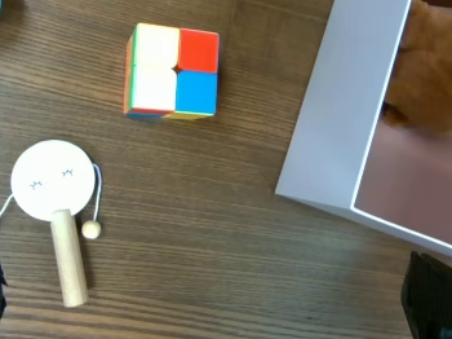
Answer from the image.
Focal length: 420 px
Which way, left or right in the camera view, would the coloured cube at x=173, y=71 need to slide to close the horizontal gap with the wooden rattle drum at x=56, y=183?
left
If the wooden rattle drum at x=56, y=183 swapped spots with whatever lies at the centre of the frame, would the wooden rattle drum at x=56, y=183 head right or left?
right
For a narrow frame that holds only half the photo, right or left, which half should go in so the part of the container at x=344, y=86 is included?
right
